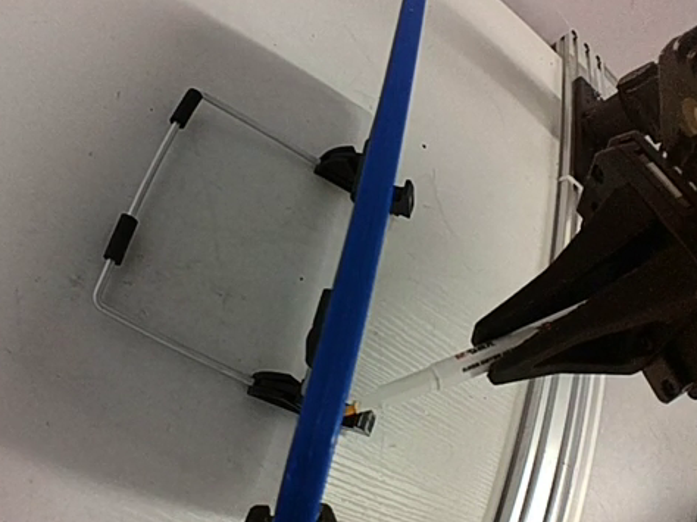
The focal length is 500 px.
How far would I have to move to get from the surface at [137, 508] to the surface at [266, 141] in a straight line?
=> 23.6cm
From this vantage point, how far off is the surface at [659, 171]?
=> 17.3cm
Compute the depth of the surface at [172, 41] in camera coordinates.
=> 31.0cm
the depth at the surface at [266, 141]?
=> 32.3cm
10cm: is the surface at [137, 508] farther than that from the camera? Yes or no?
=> Yes
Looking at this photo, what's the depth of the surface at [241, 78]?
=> 32.9cm
